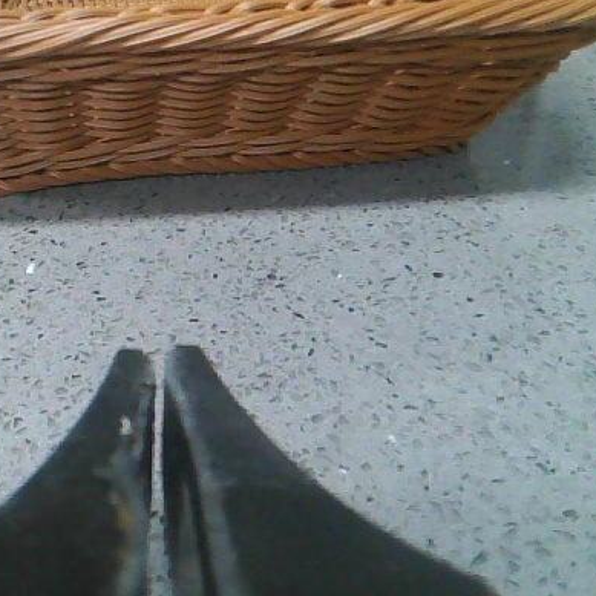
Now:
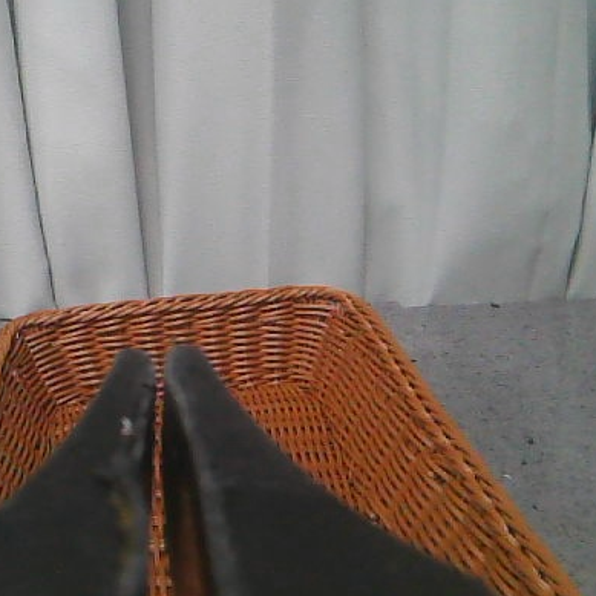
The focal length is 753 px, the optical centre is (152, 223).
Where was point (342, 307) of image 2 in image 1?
out of view
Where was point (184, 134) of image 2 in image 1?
out of view
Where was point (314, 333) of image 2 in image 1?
out of view
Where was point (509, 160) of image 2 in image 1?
out of view
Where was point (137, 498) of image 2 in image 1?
on the gripper
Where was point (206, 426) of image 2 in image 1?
on the gripper
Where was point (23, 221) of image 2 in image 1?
out of view
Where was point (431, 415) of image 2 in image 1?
out of view
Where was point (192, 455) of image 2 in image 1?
on the gripper
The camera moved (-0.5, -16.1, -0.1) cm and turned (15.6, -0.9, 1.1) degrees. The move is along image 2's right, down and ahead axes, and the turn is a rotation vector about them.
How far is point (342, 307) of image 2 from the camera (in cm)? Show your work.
In image 1: out of view, so can't triangulate
Estimated depth ≈ 49.0 cm
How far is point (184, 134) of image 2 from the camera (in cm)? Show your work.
In image 1: out of view, so can't triangulate
Estimated depth ≈ 58.6 cm
